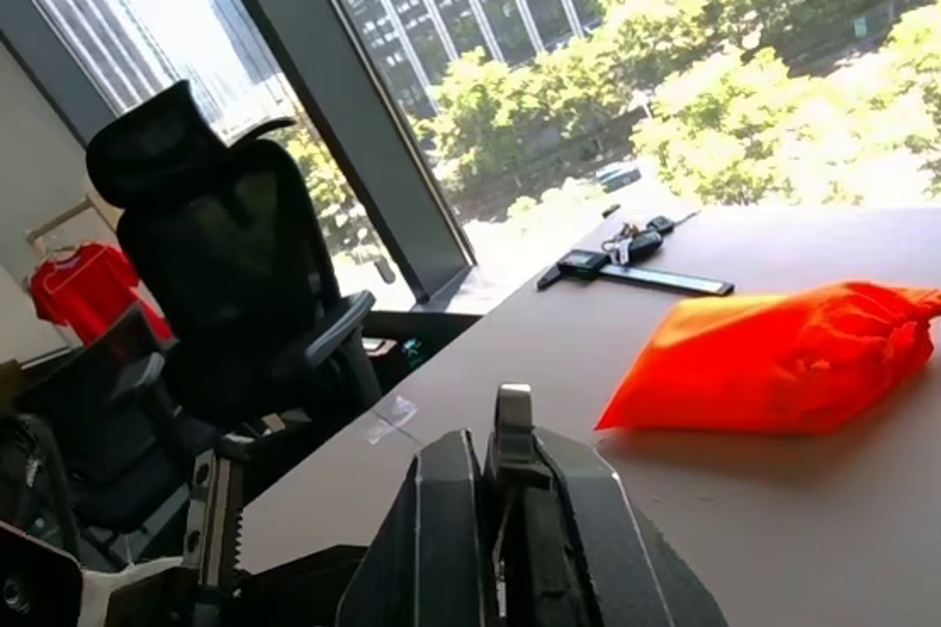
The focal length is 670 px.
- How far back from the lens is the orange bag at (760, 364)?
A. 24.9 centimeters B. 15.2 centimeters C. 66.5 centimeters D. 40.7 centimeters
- D.
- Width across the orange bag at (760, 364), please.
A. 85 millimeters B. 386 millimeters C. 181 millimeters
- A.
